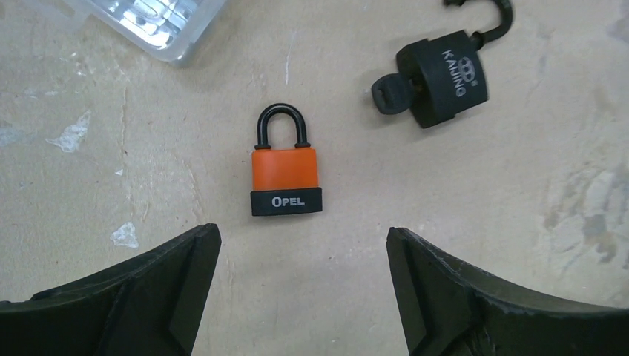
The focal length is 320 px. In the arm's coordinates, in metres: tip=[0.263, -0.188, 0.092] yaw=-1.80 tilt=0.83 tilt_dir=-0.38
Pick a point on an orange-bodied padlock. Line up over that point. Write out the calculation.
Orange-bodied padlock: at (287, 190)
Spot straight below the gripper: (291, 217)
Offset right in the image ≈ -0.003 m
Offset up in the image ≈ 0.017 m
Image right, in the arm's axes = (cos(yaw), sin(yaw)) = (cos(-1.80), sin(-1.80)) = (-0.227, -0.974)
Image up, in the arm's axes = (-sin(yaw), cos(yaw)) = (0.974, -0.227)
Move = offset right * image right + offset up * image up = -0.003 * (-0.227, -0.974) + 0.017 * (0.974, -0.227) = (0.017, -0.001) m
Target = tip + move = (0.263, -0.188) + (0.017, -0.001) = (0.280, -0.189) m
Length of the move = sqrt(0.017^2 + (-0.001)^2) = 0.017 m
Already lined up (within 0.02 m)? 0.017 < 0.02, so yes
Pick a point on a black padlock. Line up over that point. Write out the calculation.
Black padlock: at (438, 87)
Spot straight below the gripper: (291, 217)
Offset right in the image ≈ 0.093 m
Offset up in the image ≈ 0.084 m
Image right, in the arm's axes = (cos(yaw), sin(yaw)) = (cos(-1.80), sin(-1.80)) = (-0.227, -0.974)
Image up, in the arm's axes = (-sin(yaw), cos(yaw)) = (0.974, -0.227)
Move = offset right * image right + offset up * image up = 0.093 * (-0.227, -0.974) + 0.084 * (0.974, -0.227) = (0.061, -0.110) m
Target = tip + move = (0.263, -0.188) + (0.061, -0.110) = (0.324, -0.298) m
Length of the move = sqrt(0.061^2 + (-0.110)^2) = 0.126 m
Already lined up (within 0.02 m)? 0.126 >= 0.02, so no
